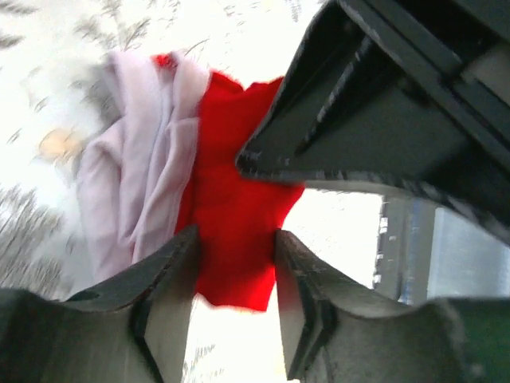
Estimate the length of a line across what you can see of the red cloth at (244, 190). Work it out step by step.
True span ≈ 4.9 cm
Edges: (189, 180), (297, 201)
Span in pixels = √((297 − 189)² + (201 − 180)²) = 110 px
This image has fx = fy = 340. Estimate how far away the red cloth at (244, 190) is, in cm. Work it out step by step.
Distance from the camera = focal length × true span / span in pixels = 340 × 4.9 / 110 = 15.1 cm
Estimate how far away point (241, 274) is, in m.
0.146
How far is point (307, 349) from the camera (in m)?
0.079
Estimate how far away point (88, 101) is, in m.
0.143
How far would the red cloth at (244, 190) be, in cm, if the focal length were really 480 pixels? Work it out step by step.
Distance from the camera = focal length × true span / span in pixels = 480 × 4.9 / 110 = 21.4 cm
